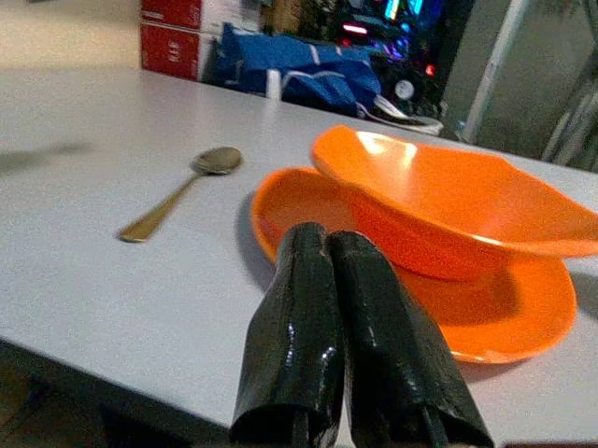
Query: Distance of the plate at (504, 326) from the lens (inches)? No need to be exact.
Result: 8
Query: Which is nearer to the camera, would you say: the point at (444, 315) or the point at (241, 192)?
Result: point at (444, 315)
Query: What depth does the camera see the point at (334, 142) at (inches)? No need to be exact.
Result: 12
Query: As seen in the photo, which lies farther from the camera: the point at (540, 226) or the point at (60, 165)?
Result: point at (60, 165)
